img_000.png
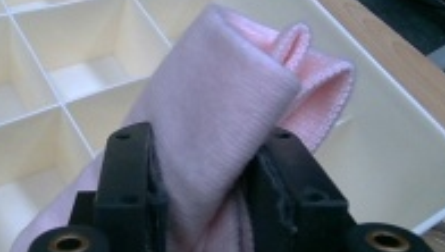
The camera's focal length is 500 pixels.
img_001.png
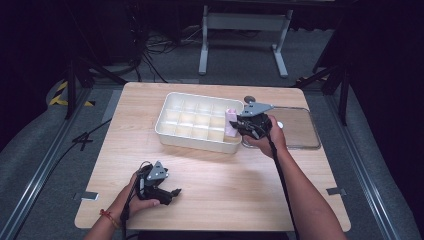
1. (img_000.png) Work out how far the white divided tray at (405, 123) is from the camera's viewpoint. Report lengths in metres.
Approximately 0.228 metres.
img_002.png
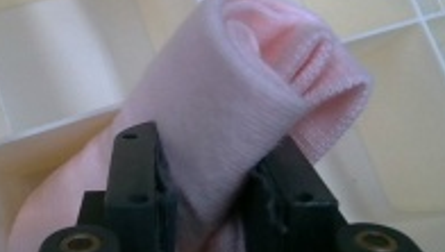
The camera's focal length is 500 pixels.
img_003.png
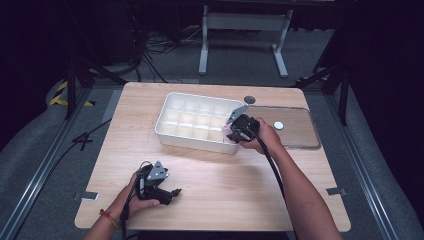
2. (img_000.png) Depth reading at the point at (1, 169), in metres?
Approximately 0.208 metres.
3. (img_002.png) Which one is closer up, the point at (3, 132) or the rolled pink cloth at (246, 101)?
The rolled pink cloth at (246, 101).
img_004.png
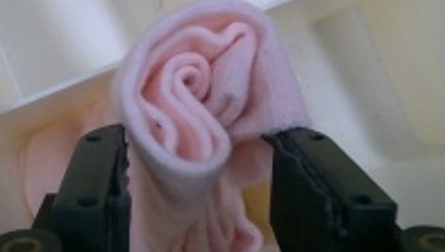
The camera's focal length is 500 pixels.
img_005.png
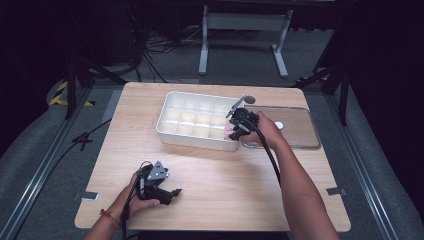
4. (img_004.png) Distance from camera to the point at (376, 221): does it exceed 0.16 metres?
No.
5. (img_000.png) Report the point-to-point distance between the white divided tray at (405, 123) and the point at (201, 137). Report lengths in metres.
Approximately 0.159 metres.
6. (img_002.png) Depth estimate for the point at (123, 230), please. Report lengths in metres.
Approximately 0.072 metres.
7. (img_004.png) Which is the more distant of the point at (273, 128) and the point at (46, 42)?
The point at (46, 42).
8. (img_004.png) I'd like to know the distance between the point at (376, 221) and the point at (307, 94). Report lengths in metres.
Approximately 0.104 metres.
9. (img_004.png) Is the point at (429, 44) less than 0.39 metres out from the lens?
Yes.
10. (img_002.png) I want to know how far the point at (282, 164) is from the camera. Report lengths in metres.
Approximately 0.089 metres.
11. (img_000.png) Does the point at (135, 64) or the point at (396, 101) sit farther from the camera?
The point at (135, 64).
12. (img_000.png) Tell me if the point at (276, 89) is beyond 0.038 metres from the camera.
Yes.
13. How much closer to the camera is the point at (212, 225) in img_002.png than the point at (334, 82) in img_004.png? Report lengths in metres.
0.078 metres.
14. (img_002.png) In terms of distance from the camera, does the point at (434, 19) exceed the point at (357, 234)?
Yes.
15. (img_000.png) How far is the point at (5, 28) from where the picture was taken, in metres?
Approximately 0.219 metres.
